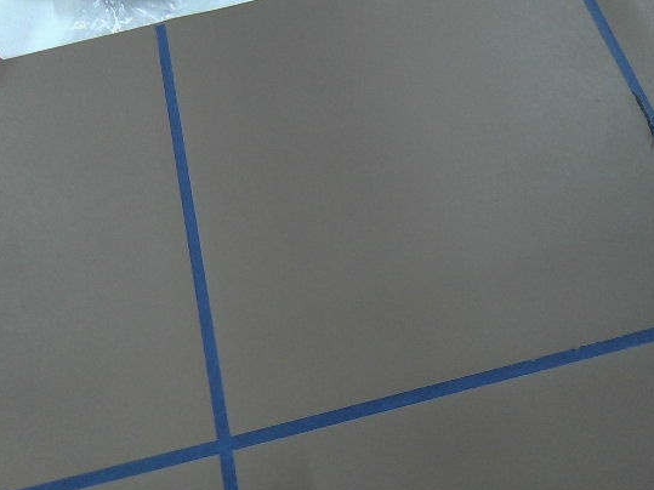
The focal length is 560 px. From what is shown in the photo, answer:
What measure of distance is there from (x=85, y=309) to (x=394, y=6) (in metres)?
0.383

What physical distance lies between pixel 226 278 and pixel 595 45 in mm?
383

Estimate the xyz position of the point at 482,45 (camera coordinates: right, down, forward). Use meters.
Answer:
(0.141, -0.181, 0.509)

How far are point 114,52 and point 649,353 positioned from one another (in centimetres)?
52.4

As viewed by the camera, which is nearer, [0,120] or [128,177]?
[128,177]

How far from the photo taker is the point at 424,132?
48.3 cm

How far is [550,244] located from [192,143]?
1.020 ft

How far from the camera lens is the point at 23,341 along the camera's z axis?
0.446m

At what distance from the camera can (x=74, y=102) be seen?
52.3 centimetres

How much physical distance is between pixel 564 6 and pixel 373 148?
0.753 ft

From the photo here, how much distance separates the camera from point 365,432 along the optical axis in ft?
1.316

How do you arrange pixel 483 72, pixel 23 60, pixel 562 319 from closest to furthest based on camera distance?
pixel 562 319 → pixel 483 72 → pixel 23 60

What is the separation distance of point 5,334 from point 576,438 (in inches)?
17.19

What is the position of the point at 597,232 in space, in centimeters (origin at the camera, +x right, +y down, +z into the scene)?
(21.3, -1.0, 43.8)

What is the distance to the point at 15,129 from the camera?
0.518 m

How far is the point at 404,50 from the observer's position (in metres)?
0.514

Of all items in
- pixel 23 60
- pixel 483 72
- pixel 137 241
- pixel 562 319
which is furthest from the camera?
pixel 23 60

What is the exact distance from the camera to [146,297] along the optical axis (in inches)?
17.75

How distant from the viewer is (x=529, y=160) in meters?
0.465

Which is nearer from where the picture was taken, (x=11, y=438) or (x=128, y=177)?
(x=11, y=438)

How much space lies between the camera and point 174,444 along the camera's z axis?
409mm

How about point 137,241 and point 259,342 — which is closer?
point 259,342

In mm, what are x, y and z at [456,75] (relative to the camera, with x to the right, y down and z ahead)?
(115, -150, 500)
